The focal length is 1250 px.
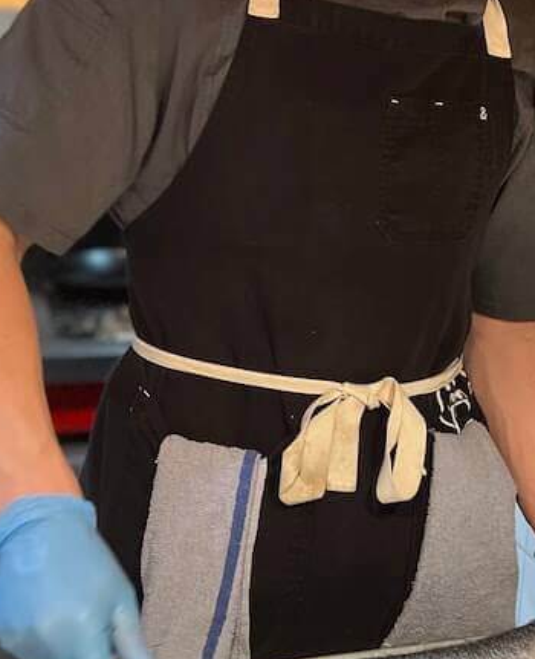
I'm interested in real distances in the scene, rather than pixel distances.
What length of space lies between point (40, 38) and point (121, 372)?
43 centimetres

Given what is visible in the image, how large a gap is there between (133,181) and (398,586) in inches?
21.8

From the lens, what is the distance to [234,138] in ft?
4.29

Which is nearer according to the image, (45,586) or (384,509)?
(45,586)

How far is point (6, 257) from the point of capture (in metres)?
1.23

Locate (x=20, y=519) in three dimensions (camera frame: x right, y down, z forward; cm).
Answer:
(-22, 17, 115)

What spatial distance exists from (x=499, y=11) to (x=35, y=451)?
73cm

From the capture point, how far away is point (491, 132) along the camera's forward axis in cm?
142

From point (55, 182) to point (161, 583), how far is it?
1.48ft

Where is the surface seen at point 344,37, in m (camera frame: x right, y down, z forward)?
(0.08, -0.31, 1.33)

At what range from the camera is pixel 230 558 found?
1.35 meters

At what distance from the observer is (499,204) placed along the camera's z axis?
1.50 m

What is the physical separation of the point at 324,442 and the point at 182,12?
0.48 metres

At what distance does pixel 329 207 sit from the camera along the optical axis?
1.34m

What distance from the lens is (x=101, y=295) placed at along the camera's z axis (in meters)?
2.94

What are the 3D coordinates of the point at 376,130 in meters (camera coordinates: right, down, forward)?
(0.12, -0.22, 1.34)

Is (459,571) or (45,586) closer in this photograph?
(45,586)

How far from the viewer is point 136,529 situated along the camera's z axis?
4.74 ft

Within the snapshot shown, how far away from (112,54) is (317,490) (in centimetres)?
51

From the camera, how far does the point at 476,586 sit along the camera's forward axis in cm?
148

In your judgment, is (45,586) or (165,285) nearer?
(45,586)
